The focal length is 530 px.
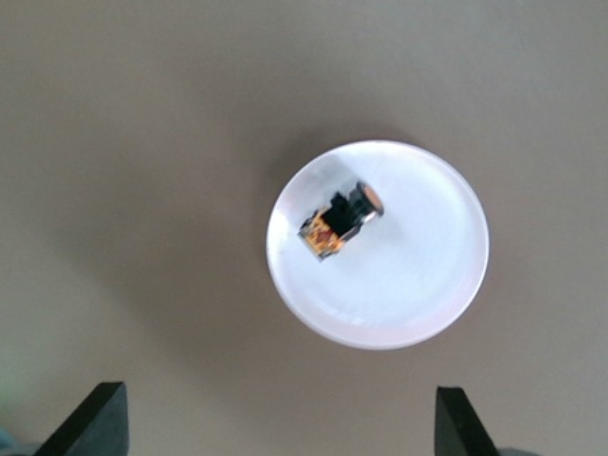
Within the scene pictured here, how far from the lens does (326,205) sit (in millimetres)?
436

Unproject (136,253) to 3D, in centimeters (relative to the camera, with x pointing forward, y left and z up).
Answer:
(49.7, 15.6, -2.3)

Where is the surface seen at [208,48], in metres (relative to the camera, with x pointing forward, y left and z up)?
(0.429, 0.079, 0.148)

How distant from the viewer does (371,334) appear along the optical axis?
478 mm

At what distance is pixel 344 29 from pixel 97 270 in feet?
1.05

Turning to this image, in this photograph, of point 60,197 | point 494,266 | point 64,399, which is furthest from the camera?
point 64,399

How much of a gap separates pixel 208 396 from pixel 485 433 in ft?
1.49

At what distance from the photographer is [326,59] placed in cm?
41.8

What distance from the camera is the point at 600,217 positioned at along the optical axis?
42.9 centimetres

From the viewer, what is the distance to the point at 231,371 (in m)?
0.52

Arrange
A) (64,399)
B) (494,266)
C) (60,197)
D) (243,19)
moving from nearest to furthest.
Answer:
(243,19) → (494,266) → (60,197) → (64,399)

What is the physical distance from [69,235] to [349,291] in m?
0.27

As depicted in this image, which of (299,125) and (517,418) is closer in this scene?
(299,125)

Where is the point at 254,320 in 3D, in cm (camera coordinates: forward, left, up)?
(50.4, 4.6, -8.8)

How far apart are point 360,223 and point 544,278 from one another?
17.6 centimetres

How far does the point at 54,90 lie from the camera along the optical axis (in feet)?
1.50

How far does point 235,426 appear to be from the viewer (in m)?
0.54

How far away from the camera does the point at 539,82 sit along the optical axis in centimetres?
40.2

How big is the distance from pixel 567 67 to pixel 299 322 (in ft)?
1.04

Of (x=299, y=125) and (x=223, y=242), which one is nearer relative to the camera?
(x=299, y=125)

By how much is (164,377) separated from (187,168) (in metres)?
0.22

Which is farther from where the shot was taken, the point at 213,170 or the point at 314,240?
the point at 213,170

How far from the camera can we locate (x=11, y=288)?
0.53 meters
